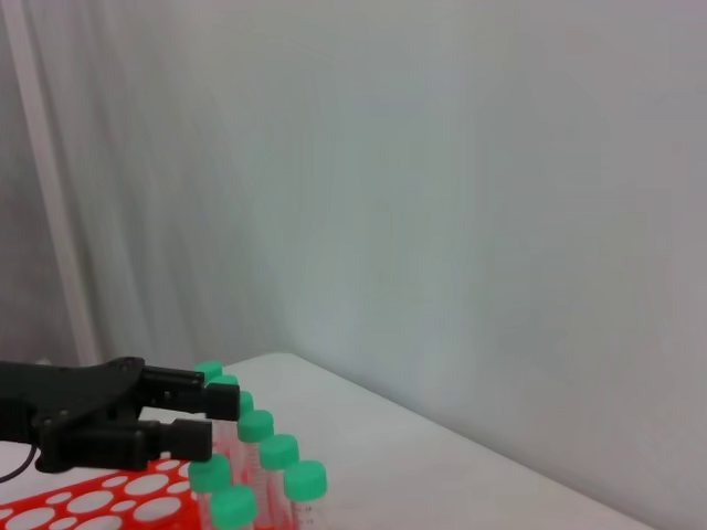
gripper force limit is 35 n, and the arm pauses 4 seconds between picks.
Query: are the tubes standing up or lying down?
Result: they're standing upright.
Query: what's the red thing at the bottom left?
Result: it's a red rack with round holes in it.
Query: How far is the green caps near x=255, y=424 located from point x=403, y=138 (centimetres)?
Result: 29.8 cm.
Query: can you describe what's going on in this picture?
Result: a black gripper reaches in from the left over a white table, next to a group of clear tubes with green tops. there's a red rack with round holes below it, and plain pale walls or curtains fill the background.
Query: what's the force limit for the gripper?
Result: 35 n
